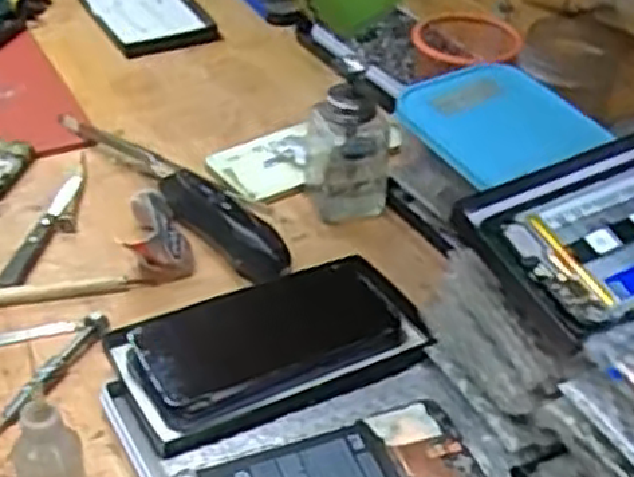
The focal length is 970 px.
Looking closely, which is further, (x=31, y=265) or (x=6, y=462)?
(x=31, y=265)

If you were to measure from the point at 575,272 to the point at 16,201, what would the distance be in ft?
1.477

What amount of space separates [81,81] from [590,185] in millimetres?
525

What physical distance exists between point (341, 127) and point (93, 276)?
0.211m

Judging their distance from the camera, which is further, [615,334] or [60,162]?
[60,162]

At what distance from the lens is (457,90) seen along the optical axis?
2.331 feet

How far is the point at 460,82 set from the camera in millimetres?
715

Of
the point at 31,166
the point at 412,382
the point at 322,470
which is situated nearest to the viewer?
the point at 322,470

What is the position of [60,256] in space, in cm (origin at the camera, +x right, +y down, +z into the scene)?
(-18.5, 1.3, 69.3)

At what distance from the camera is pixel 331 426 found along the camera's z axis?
1.810 ft

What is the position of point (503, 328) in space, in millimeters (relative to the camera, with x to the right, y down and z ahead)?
(104, 51, 544)

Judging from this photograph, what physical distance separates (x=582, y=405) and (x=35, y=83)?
0.595 m

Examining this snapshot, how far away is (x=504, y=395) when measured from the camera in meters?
0.541

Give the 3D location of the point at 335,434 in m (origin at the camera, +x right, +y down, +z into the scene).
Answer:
(0.010, 0.109, 0.532)

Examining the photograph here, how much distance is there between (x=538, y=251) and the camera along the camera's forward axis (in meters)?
0.482

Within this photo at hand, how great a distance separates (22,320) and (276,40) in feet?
1.451

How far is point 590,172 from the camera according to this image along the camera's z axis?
1.723 feet

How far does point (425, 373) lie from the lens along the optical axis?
0.585 m

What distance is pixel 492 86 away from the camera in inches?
28.03

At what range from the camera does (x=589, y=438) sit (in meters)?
0.476

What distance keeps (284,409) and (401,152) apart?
1.033 feet

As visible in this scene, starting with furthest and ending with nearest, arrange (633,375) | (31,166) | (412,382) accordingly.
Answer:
1. (31,166)
2. (412,382)
3. (633,375)

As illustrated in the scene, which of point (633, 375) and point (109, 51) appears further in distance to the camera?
point (109, 51)
